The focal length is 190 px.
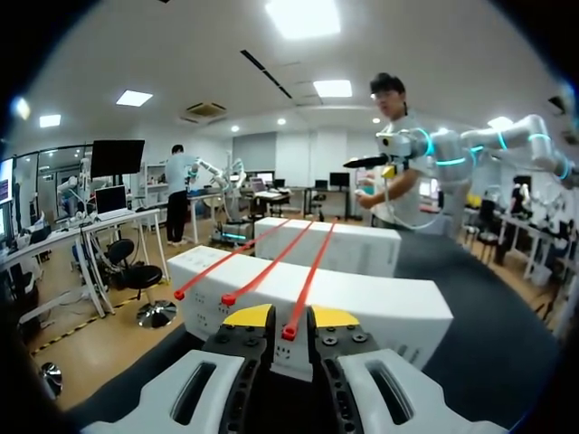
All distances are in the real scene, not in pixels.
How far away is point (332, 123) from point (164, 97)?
3.906 meters

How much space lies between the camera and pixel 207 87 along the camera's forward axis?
7.740 ft

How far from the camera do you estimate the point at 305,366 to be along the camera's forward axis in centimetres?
14.5

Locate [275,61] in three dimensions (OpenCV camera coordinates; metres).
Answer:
(-0.247, -2.169, 1.859)

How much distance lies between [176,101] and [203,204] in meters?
2.891

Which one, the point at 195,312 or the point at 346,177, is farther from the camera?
the point at 346,177

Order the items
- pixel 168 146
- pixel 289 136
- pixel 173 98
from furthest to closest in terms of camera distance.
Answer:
pixel 289 136, pixel 168 146, pixel 173 98

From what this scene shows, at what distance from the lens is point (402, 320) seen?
0.352 ft

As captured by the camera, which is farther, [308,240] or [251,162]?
[251,162]

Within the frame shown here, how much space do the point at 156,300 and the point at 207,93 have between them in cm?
330.8

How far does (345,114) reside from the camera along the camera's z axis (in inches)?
144.17

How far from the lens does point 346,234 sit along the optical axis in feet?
1.074

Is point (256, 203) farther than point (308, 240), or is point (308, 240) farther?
point (256, 203)

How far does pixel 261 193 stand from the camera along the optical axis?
256.6 cm

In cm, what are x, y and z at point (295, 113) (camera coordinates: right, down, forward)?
(3.0, -245.9, 377.4)

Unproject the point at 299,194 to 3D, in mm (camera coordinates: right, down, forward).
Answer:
(164, -810, 5339)

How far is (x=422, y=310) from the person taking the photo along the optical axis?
0.108m

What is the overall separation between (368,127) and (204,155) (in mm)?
4684

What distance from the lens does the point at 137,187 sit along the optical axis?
3.357 meters

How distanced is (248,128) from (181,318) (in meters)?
4.971

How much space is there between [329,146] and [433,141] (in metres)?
4.751

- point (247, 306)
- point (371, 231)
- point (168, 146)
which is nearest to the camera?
point (247, 306)

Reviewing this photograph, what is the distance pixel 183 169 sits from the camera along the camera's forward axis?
8.090ft
